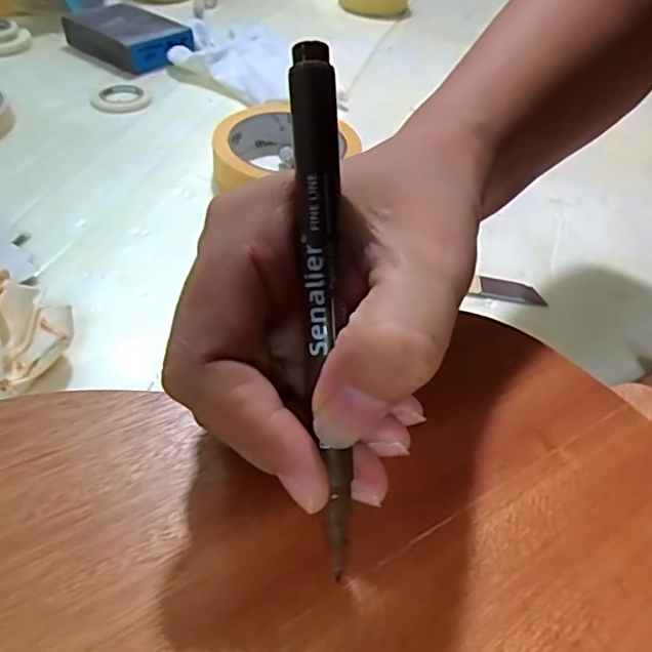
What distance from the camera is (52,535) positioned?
0.480 feet

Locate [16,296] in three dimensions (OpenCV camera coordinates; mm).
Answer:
(-143, -14, 271)

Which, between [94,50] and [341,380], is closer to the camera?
[341,380]

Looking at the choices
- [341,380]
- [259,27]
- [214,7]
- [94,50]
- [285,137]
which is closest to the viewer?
[341,380]

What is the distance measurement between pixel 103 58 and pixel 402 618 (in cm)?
55.3

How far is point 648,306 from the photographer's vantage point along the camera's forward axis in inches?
13.46

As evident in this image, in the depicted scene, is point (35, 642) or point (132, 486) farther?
point (132, 486)

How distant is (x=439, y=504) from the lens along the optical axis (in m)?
0.163

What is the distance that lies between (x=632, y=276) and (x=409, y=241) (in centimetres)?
28.8

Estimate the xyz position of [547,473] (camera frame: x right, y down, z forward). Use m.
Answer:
(0.067, 0.044, 0.177)

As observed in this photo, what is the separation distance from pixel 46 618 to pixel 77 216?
28.3cm

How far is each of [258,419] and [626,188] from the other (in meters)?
0.410

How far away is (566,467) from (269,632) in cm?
10.2

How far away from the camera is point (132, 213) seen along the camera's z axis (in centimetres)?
37.1

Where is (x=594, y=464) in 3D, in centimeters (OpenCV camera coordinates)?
(8.3, 4.3, 18.2)

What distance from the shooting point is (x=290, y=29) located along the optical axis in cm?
62.0

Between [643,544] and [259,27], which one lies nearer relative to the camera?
[643,544]

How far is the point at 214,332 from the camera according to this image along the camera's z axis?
0.420 feet

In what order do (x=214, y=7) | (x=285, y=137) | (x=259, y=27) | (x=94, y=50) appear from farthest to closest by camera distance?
1. (x=214, y=7)
2. (x=259, y=27)
3. (x=94, y=50)
4. (x=285, y=137)

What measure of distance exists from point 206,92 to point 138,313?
0.272m

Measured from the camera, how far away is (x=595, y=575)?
0.154m

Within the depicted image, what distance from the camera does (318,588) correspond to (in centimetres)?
14.2

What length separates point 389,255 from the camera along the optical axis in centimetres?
13.3
